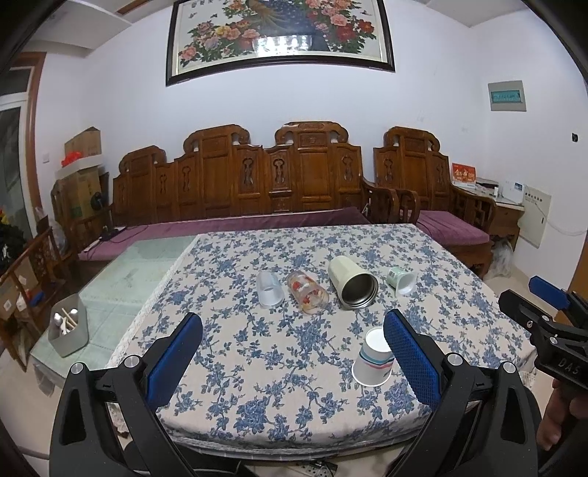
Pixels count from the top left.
1. If depth is the z coordinate along the optical axis, pointing away from the lens, is the depth of the small green cup seen at (402, 280) lower than that of the white paper cup seen at (373, 357)? Format: JSON
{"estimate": "no"}
2. Would the white paper cup seen at (373, 357) take up more of the picture if it were relocated to the small green cup seen at (402, 280)'s position? Format: JSON
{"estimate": "no"}
3. If something is placed just right of the white paper cup seen at (373, 357) in the picture, is it on the side of the white paper cup seen at (373, 357) that faces the frosted cup seen at (269, 289)? Format: JSON
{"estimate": "no"}
4. After the wrist spins the camera 360 degrees about its viewing axis, where does the small green cup seen at (402, 280) appear, left or right? Format: JSON
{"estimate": "right"}
5. If the robot kept only the left half of the image, would the small green cup seen at (402, 280) still be visible? Format: JSON
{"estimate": "no"}
6. Panning a tight window horizontally from the white paper cup seen at (373, 357) toward the frosted cup seen at (269, 289): is that a pan to the right or left? Format: JSON
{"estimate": "left"}
